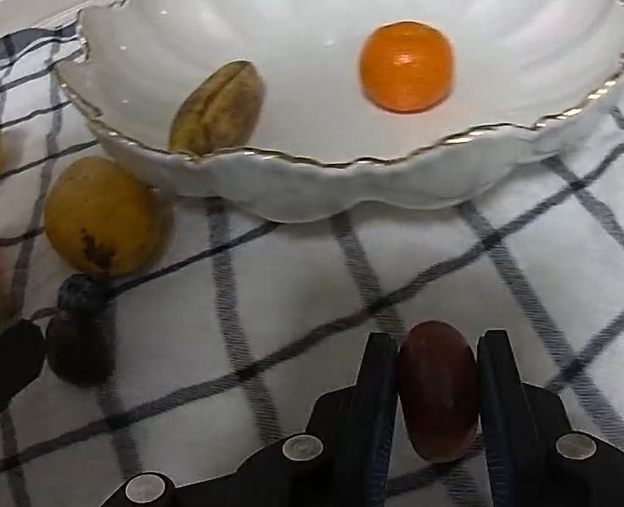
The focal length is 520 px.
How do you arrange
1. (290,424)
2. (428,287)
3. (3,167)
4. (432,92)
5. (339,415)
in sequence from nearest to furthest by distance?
1. (339,415)
2. (290,424)
3. (428,287)
4. (432,92)
5. (3,167)

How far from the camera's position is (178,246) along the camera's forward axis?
0.734ft

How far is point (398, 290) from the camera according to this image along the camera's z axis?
0.191 metres

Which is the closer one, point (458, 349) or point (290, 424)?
point (458, 349)

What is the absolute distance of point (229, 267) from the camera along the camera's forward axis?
0.212 meters

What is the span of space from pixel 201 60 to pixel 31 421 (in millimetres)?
218

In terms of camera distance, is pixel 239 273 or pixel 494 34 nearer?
pixel 239 273

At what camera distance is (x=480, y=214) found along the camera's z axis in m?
0.206

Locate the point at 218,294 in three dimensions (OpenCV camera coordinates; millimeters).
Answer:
(-37, 16, 205)

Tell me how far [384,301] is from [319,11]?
0.222 m

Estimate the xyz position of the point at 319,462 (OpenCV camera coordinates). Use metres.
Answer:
(0.000, 0.032, 0.076)

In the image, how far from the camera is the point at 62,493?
0.161 m

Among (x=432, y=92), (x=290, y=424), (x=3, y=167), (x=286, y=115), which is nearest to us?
(x=290, y=424)

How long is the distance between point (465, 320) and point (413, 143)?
89 mm

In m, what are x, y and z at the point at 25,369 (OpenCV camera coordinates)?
(-0.084, 0.034, 0.133)

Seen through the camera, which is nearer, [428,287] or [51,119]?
[428,287]

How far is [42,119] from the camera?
0.319m

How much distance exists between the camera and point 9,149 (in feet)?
0.999

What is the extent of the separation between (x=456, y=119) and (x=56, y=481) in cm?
23.2

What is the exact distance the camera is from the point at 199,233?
227 mm

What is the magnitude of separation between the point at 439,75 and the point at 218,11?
168 mm

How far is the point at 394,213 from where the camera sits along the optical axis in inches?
8.45

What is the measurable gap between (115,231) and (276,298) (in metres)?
0.068
